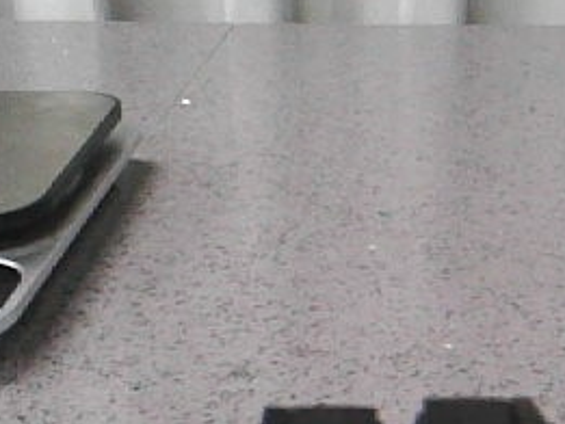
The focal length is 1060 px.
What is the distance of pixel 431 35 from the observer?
72.2 cm

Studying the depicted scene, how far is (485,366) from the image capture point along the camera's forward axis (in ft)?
1.086

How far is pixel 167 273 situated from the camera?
40.0 cm

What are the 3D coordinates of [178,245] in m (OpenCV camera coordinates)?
(-0.040, 0.013, 0.422)

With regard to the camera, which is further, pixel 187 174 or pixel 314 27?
pixel 314 27

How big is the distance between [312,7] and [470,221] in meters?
0.398

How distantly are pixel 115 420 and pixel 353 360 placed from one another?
7.6 centimetres

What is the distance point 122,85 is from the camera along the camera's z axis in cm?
63.1

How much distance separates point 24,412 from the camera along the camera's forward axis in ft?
1.052

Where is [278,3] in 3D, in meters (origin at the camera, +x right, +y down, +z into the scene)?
(-0.003, -0.155, 0.791)

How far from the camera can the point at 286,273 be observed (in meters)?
0.396

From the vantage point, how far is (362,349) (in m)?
0.344

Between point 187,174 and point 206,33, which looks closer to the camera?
point 187,174

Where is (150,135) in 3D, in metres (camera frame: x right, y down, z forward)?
(-0.066, -0.039, 0.548)

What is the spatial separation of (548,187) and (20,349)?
236 millimetres

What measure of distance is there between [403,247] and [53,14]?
48.0 cm

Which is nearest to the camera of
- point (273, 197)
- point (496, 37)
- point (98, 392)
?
point (98, 392)

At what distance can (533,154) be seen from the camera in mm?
502

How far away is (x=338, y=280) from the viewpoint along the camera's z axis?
1.278 ft

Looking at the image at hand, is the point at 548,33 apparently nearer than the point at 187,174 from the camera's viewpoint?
No

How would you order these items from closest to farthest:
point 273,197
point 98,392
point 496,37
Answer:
point 98,392 → point 273,197 → point 496,37

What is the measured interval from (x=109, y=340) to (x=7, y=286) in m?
0.037

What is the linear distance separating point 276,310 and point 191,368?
0.146 feet
